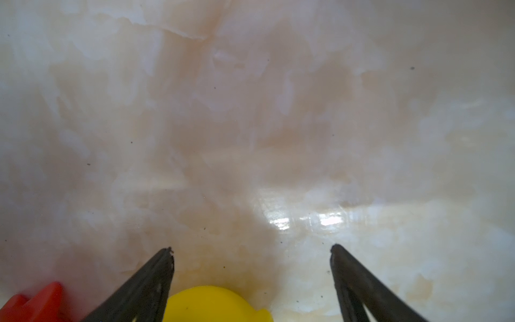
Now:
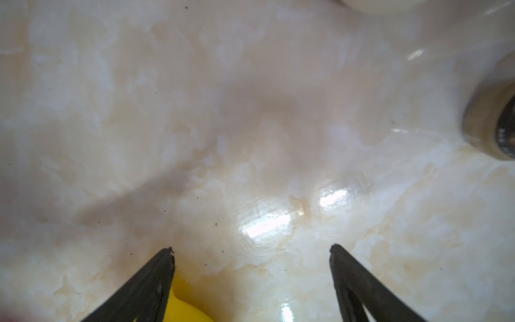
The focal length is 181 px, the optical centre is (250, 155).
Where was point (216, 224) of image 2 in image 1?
[328, 271]
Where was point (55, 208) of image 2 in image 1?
[162, 199]
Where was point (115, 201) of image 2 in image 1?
[233, 215]
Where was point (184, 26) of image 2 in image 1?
[402, 83]
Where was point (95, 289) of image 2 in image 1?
hidden
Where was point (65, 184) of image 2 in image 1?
[186, 181]
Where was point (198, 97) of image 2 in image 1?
[377, 154]
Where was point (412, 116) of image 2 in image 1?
out of view
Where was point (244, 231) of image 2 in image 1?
hidden
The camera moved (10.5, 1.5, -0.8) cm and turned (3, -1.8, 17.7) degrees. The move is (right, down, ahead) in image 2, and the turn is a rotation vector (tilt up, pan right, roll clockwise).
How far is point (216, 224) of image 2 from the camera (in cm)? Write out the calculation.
Match in image 1: (328, 271)
Lens distortion: small, but non-square pixels can throw off triangulation
Depth ≈ 12.9 cm
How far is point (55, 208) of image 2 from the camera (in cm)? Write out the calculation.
Match in image 1: (162, 199)
Lens distortion: small
With the camera's turn undone = (162, 199) rotated by (-3, 1.8, -17.7) degrees = (186, 232)
Parallax in x = 186 - 55 = 131 px
Pixels from centre = 186 - 250 = -64 px
Depth = (focal length * move right - pixels from centre * move ahead) / parallax = (181 * 10.5 - (-64) * (-0.8)) / 131 = (1900.5 - 51.2) / 131 = 1849.3 / 131 = 14.1 cm
